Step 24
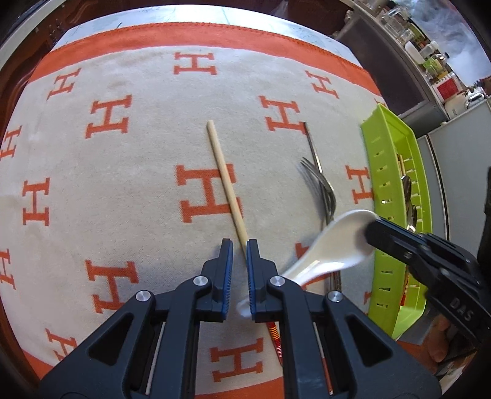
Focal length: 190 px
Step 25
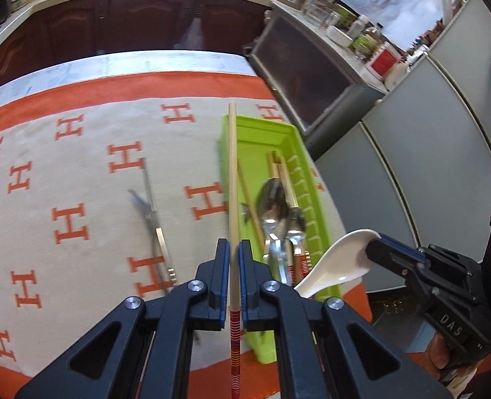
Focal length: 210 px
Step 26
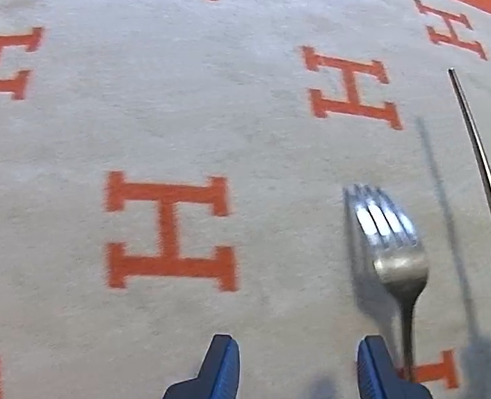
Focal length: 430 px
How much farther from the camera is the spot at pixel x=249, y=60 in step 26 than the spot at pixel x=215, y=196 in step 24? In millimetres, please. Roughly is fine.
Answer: 51
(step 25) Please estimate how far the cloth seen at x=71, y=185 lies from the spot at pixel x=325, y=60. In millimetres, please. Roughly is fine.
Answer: 793
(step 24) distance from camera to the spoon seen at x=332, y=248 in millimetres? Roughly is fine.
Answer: 123
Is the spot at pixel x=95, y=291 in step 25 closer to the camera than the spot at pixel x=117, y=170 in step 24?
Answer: Nope.
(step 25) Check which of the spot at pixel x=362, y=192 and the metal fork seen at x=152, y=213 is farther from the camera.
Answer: spot at pixel x=362, y=192
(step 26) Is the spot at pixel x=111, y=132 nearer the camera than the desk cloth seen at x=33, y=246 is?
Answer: Nope.
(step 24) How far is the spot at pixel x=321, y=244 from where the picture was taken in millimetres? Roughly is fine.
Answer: 125
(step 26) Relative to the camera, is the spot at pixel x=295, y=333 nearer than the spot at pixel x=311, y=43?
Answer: Yep.
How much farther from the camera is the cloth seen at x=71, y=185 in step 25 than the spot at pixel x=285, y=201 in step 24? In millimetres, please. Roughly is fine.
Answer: 28
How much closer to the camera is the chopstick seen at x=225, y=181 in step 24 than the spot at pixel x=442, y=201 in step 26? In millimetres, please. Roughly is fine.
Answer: 37
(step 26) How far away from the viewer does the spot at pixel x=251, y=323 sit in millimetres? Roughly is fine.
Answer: 146
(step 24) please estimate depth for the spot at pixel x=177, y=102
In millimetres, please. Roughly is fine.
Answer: 154
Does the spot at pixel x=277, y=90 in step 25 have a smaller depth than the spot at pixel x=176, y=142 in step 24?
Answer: Nope.
